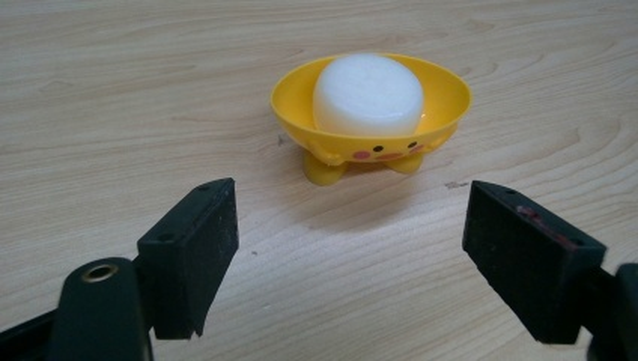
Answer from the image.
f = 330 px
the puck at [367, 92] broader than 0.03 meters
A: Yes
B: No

A

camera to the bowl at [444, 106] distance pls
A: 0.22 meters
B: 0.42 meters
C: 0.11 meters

A

